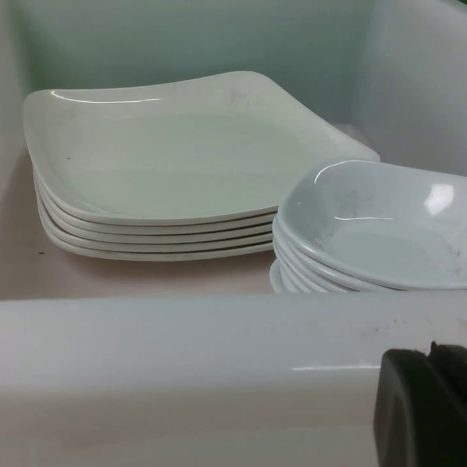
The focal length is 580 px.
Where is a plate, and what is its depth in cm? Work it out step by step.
Position in the image: (185, 153)
Edge pixels: (34, 165), (348, 135)
Span in the image = sqrt((348 - 34)^2 + (165 - 135)^2) = 315 px
Actual span: about 23.9 cm
Depth = focal length * actual span / span in the image = 580 * 23.9 / 315 = 44.0 cm
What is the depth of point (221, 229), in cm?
37.0
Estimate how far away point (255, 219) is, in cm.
37.3
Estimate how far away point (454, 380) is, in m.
0.101
